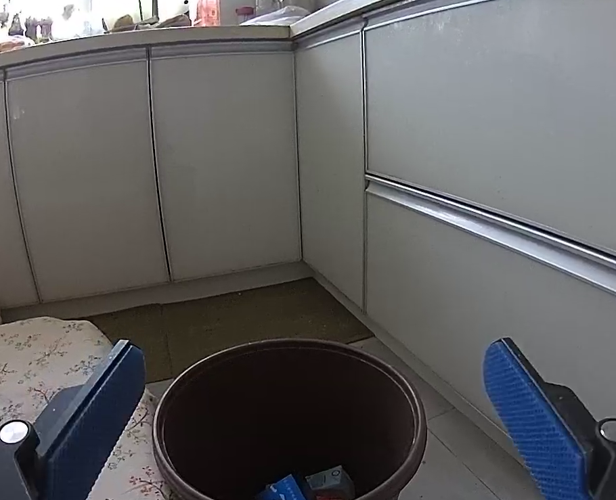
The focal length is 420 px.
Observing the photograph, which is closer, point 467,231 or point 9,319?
point 467,231

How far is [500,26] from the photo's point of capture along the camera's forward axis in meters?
0.438

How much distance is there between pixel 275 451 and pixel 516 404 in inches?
19.59

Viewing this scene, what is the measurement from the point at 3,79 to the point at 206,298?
0.872 meters

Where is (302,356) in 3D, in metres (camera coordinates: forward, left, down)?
(0.490, 0.006, 0.128)

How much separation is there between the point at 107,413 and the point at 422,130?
64.7 cm

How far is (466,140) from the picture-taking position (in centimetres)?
55.0

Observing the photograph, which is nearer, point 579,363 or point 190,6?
point 579,363

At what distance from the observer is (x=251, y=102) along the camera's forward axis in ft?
3.563

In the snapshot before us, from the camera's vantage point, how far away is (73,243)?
3.329ft

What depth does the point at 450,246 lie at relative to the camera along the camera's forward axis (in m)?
0.628

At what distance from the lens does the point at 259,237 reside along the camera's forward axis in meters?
1.223

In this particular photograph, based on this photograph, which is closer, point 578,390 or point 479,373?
point 578,390

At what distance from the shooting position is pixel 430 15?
559 millimetres

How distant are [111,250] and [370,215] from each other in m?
0.708

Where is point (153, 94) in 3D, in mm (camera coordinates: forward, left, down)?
(980, 405, -400)

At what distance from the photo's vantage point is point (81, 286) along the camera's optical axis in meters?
1.059

